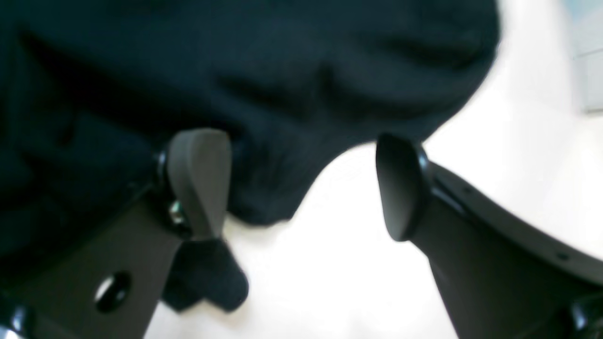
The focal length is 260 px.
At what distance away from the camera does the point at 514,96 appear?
0.307 meters

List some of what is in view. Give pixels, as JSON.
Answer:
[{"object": "shirt", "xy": [283, 85]}]

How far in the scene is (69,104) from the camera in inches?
6.11

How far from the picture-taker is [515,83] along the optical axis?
308mm

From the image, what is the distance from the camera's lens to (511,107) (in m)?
0.305

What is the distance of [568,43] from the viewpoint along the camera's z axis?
359 millimetres

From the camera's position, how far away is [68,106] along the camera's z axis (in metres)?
0.155

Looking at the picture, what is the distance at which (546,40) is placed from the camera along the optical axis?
13.33 inches
